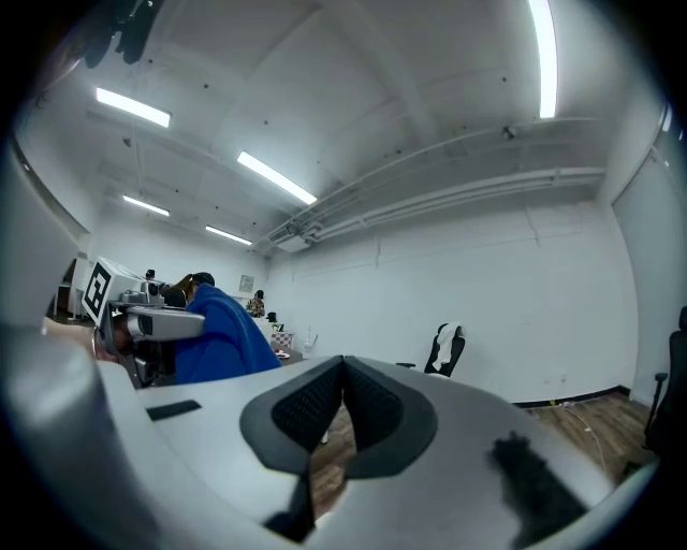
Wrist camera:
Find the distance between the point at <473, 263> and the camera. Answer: 1.9 m
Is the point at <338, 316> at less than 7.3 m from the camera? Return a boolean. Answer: true
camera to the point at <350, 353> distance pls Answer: 2.7 m
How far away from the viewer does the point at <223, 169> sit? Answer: 2.2 m
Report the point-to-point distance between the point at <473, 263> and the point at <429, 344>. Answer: 1.3 m
